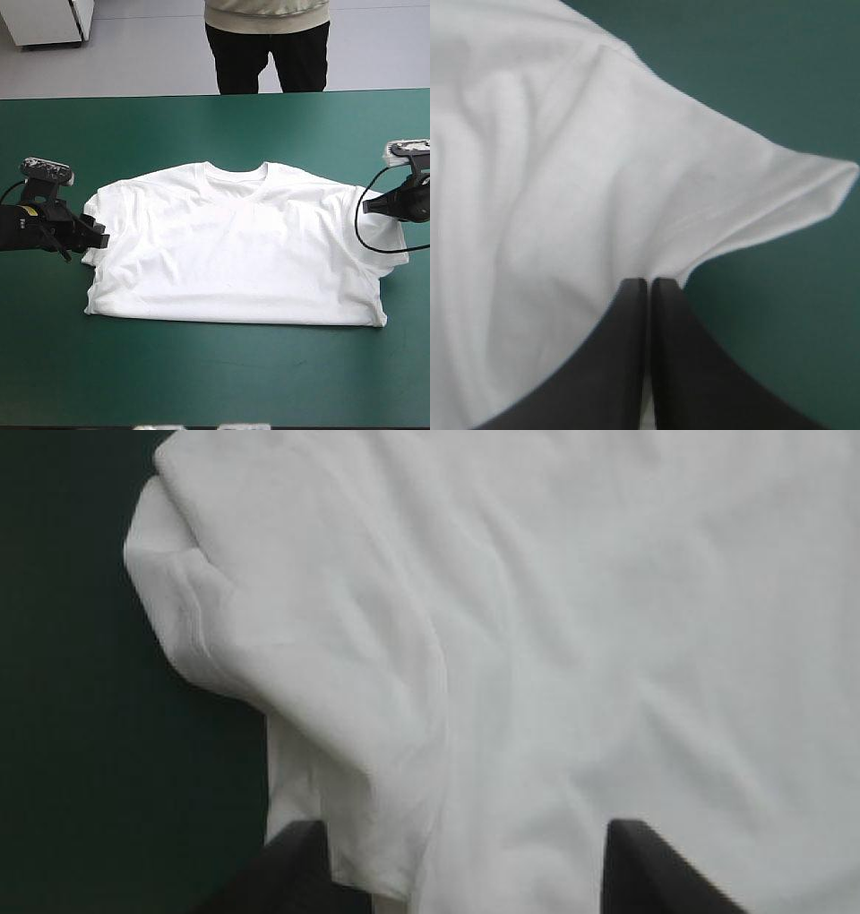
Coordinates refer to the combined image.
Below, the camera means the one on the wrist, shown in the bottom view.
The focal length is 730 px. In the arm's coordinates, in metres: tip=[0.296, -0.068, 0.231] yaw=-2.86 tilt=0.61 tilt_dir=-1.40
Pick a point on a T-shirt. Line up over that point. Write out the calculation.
T-shirt: at (621, 628)
Going straight down, the gripper lands at: (444, 865)
Offset right in the image ≈ 0.072 m
Offset up in the image ≈ 0.088 m
Image right, in the arm's axes = (cos(yaw), sin(yaw)) = (cos(-2.86), sin(-2.86)) = (-0.961, -0.278)
Image up, in the arm's axes = (-sin(yaw), cos(yaw)) = (0.278, -0.961)
Move = offset right × image right + offset up × image up = 0.072 × (-0.961, -0.278) + 0.088 × (0.278, -0.961) = (-0.045, -0.105) m
Goal = tip + move = (0.296, -0.068) + (-0.045, -0.105) = (0.251, -0.173) m
Distance to move = √((-0.045)² + (-0.105)²) = 0.114 m
Lined up already (within 0.02 m)? 0.114 ≥ 0.02, so no
